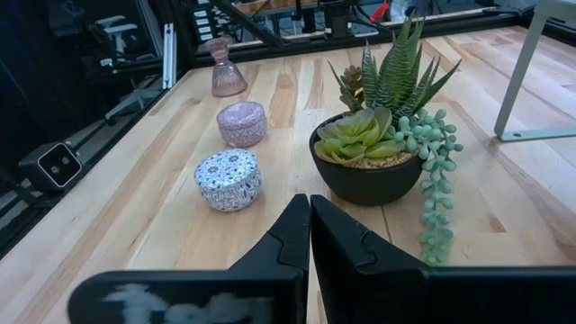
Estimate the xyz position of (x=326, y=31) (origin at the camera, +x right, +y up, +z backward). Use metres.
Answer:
(0.088, 0.288, -0.652)

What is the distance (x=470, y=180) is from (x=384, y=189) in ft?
0.336

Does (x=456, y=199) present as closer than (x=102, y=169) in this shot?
Yes

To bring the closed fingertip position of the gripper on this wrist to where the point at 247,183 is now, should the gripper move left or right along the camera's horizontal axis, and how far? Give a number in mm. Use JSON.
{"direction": "left", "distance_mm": 46}

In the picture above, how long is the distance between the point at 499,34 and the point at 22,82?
2695 millimetres

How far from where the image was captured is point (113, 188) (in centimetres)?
34.8

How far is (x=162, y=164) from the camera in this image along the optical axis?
37.8 cm

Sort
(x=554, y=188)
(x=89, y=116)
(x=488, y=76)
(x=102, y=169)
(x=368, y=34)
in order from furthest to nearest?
(x=89, y=116) > (x=368, y=34) > (x=488, y=76) > (x=102, y=169) > (x=554, y=188)

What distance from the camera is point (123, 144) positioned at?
1.442ft

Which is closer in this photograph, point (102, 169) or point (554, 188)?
point (554, 188)

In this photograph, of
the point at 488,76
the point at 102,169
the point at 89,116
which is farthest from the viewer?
the point at 89,116

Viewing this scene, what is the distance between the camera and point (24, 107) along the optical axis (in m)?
2.035

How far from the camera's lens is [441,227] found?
226 mm

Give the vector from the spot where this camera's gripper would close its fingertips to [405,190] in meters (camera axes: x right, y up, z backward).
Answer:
(0.087, -0.005, -0.131)

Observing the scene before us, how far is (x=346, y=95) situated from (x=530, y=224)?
0.176 m

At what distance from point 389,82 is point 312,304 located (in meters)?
0.184

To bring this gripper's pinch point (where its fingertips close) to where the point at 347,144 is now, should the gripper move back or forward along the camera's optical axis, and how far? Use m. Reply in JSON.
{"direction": "forward", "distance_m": 0.118}

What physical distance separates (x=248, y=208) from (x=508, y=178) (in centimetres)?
24.3

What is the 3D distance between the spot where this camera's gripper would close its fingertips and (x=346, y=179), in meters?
0.126

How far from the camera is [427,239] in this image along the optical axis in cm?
22.2

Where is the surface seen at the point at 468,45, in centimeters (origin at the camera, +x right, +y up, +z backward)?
(34.1, 21.7, -54.5)

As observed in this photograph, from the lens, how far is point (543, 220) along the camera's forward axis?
0.225 metres

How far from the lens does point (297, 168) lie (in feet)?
1.070

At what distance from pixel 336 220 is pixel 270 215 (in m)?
0.199

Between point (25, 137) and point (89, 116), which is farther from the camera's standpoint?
point (89, 116)

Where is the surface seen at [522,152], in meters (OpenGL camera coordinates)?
(0.236, 0.009, -0.291)

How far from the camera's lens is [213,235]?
0.265 m
